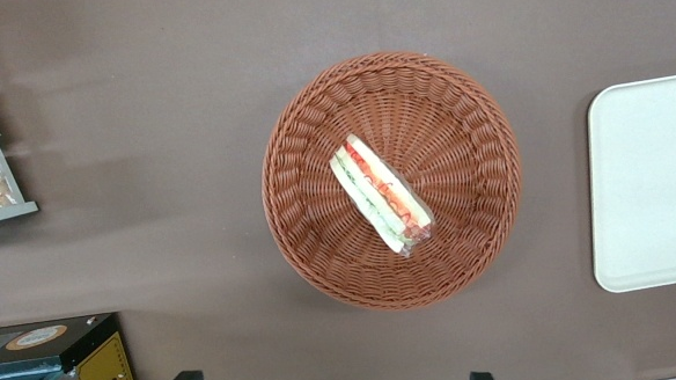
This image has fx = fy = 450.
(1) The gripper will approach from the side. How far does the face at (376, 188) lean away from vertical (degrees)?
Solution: 50
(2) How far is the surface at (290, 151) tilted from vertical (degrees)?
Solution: 28
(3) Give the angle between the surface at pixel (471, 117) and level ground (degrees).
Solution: 63
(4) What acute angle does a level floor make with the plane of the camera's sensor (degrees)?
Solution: 9
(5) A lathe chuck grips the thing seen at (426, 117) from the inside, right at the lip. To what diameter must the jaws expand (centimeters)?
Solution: 27.1
